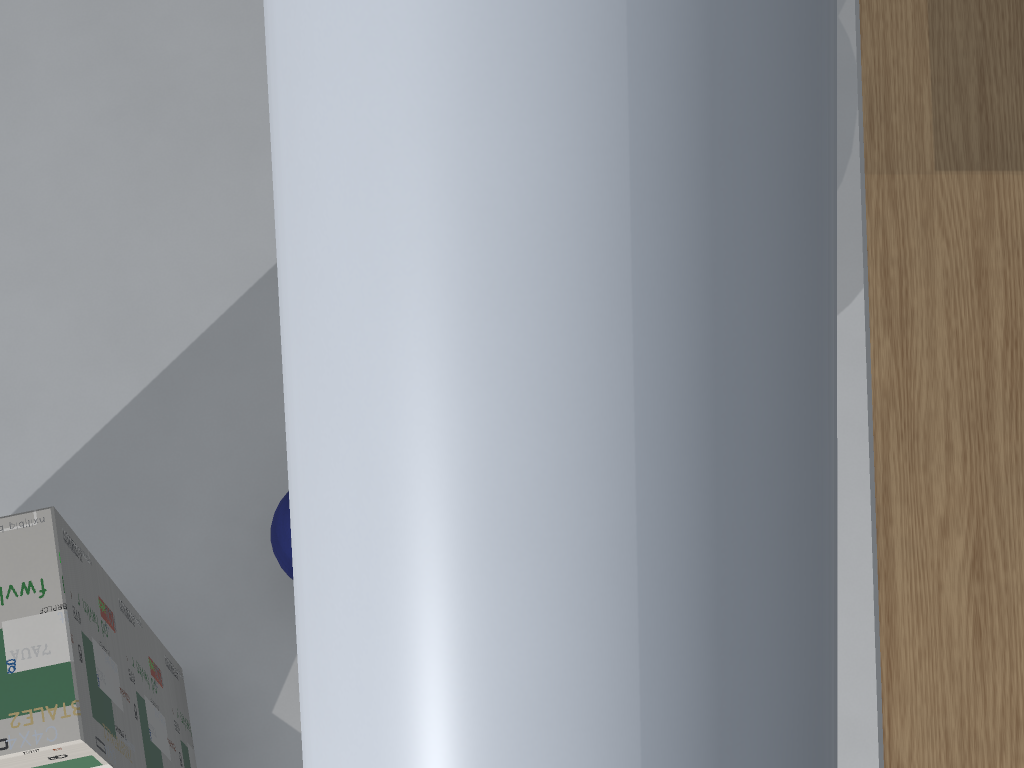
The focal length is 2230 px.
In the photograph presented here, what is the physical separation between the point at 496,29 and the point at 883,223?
1.324 m

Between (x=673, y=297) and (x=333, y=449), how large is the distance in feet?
0.170

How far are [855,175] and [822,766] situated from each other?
1.918ft

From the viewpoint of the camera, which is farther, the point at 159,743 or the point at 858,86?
the point at 858,86

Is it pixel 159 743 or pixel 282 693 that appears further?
pixel 282 693

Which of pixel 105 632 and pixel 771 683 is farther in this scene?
pixel 105 632

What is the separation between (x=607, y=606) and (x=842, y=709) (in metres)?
0.531

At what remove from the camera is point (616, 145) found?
0.277 meters

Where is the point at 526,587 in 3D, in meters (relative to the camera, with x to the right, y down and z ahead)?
(0.002, 0.026, 0.288)

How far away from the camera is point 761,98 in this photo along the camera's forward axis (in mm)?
285

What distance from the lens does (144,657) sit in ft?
2.422

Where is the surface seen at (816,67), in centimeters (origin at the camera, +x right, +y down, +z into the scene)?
(4.0, -4.2, 29.4)

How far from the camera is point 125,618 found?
0.716 m

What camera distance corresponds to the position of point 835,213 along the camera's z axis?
1.033ft

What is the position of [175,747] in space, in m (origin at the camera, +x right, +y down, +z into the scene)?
(-0.116, 0.125, 0.765)

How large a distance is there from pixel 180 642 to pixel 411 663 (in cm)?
54.0

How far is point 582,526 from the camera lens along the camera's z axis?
287 mm

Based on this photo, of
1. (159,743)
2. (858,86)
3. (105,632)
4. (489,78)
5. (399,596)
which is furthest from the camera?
(858,86)

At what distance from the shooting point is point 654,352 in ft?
0.930

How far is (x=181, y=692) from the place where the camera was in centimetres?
80.4

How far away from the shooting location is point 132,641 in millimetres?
721

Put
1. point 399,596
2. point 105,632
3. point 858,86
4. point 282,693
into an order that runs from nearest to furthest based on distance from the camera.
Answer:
point 399,596 < point 105,632 < point 282,693 < point 858,86

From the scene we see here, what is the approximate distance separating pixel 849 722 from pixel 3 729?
32.4cm
